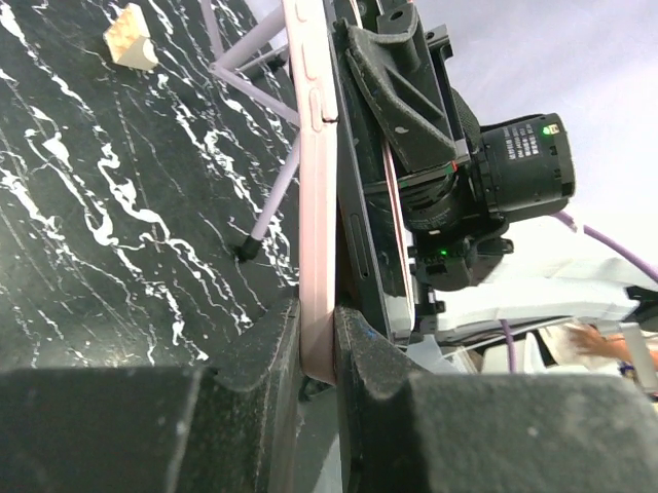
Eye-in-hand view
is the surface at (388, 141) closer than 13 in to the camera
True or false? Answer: True.
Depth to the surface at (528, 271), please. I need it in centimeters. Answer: It's about 38.1 cm away.
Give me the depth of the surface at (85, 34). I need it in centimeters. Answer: It's roughly 37.0 cm from the lens.
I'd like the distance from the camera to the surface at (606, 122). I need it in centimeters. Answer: 55.2 cm.
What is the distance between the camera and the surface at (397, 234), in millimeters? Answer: That's 169 mm.
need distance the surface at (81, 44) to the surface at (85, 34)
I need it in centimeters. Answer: About 1.4 cm, straight-line.
